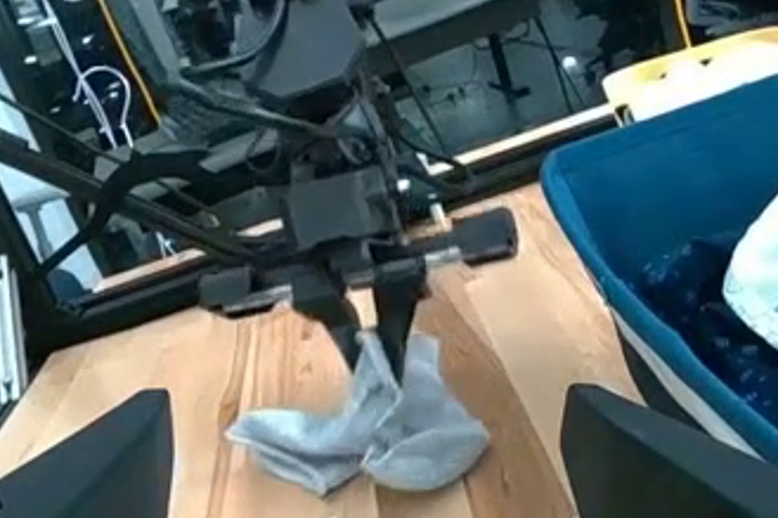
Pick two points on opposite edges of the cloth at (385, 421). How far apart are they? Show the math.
True size ≈ 10.1 cm
Edge pixels: (296, 484), (443, 382)
Apparent size = sqrt((443 - 296)^2 + (484 - 382)^2) = 179 px
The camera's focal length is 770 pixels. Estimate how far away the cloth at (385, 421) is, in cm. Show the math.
Distance from the camera = focal length * true size / apparent size = 770 * 10.1 / 179 = 43.4 cm
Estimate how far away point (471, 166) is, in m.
0.809
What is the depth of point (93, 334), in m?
0.784
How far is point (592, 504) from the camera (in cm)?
9.6
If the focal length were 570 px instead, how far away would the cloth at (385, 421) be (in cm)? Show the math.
Distance from the camera = focal length * true size / apparent size = 570 * 10.1 / 179 = 32.2 cm
